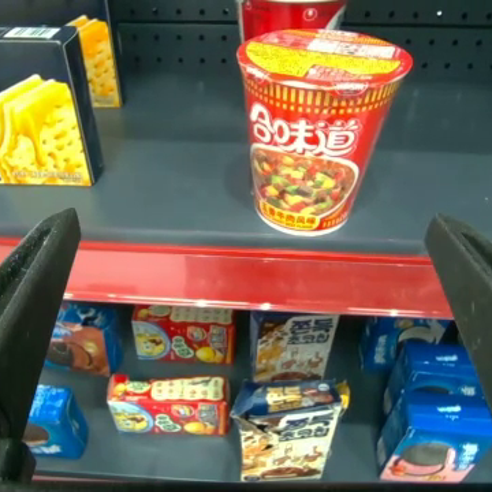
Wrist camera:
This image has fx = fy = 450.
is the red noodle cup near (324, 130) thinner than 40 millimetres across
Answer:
nope
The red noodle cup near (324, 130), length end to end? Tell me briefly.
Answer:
122 millimetres, roughly.
